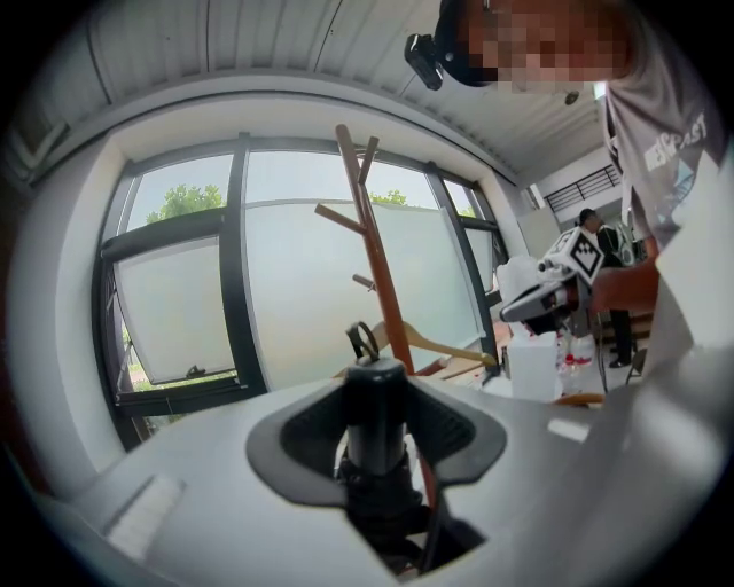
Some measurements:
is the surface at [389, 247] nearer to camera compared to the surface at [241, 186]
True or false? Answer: False
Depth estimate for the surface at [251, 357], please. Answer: Approx. 63.1 cm
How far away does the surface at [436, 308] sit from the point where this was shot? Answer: Approx. 123.8 cm
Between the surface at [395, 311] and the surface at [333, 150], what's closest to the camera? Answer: The surface at [395, 311]
